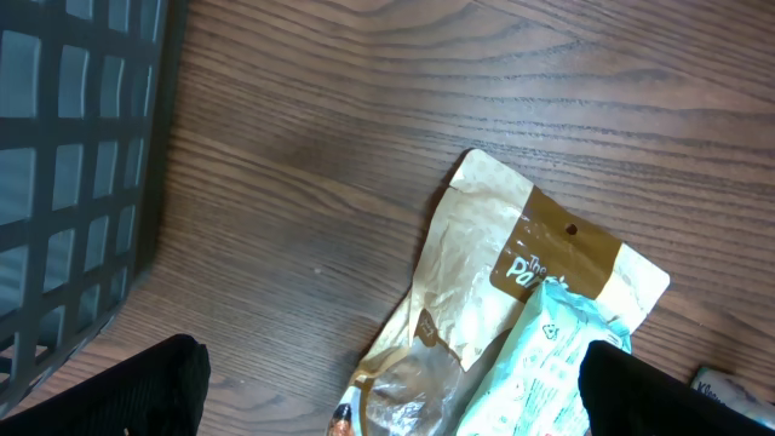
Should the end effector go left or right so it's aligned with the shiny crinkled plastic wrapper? right
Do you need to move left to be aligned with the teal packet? no
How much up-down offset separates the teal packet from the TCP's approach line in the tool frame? 0.112 m down
